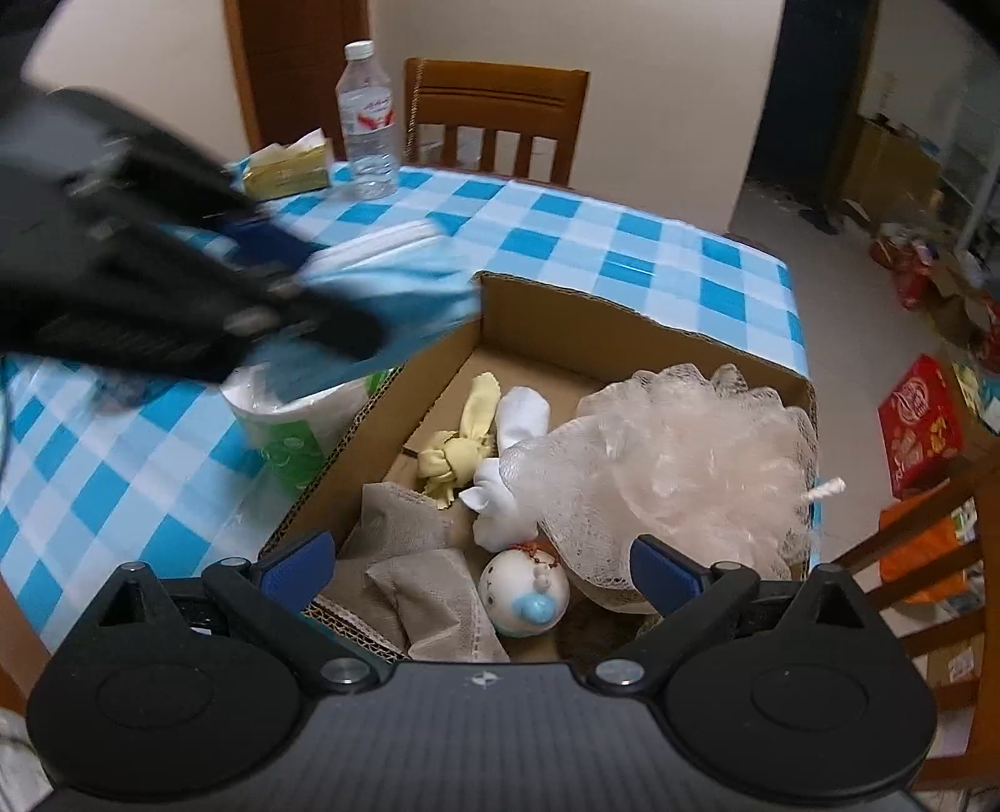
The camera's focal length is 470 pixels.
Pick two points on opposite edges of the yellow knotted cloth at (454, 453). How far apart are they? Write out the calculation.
Real span ≈ 8.4 cm
Edge pixels: (425, 494), (500, 392)
Span in pixels = √((500 − 425)² + (494 − 392)²) = 127 px
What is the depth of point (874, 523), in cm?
108.1
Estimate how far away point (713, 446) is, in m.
0.180
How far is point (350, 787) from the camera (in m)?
0.034
